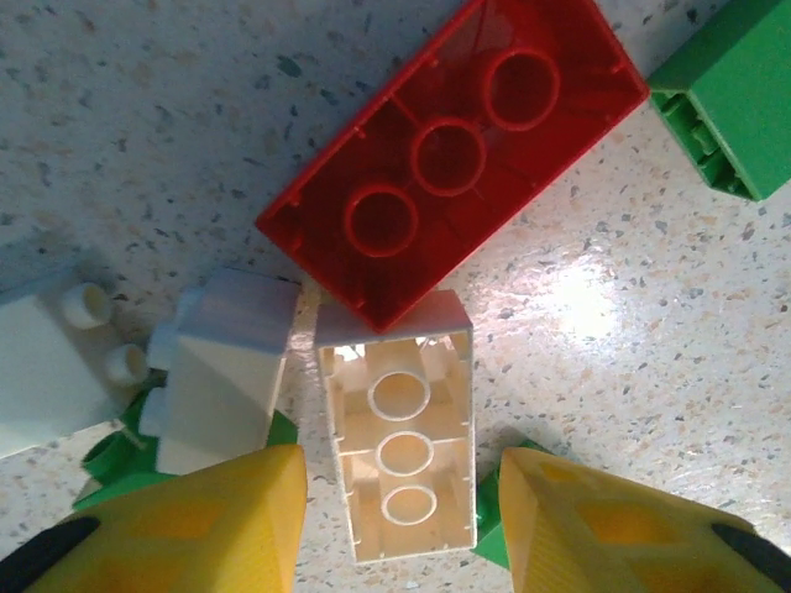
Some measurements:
### The red lego brick at column 523, row 83 is the goal: which vertical direction on screen gets the small hollow cream lego brick at column 399, row 394 there?
up

### Image question: is the green brick at column 721, row 93 up or down from the small hollow cream lego brick at column 399, row 394?
up

### Is the small hollow cream lego brick at column 399, row 394 narrower than 70 mm or not? Reply YES or NO.
YES

### Across the image, toward the red lego brick at column 523, row 83, which way does the small hollow cream lego brick at column 399, row 394 need to go? Left or right?
right

### Holding the camera still, in which sideways direction must the green brick at column 721, row 93 be moved to be centred in the image?
left

